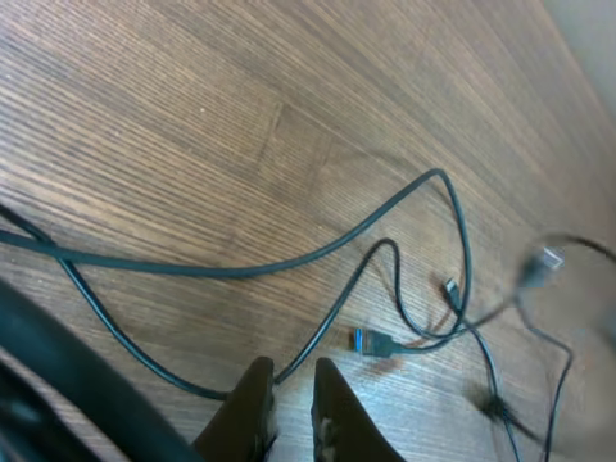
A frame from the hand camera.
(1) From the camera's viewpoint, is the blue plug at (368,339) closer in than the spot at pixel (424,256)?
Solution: Yep.
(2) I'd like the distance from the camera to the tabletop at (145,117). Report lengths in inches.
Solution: 7.0 in.
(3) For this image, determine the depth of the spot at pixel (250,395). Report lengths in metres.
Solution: 0.072 m.
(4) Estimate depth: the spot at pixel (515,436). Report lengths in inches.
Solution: 14.3 in.
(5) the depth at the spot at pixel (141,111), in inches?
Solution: 6.9 in.
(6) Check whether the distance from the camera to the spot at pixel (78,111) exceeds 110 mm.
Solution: Yep.
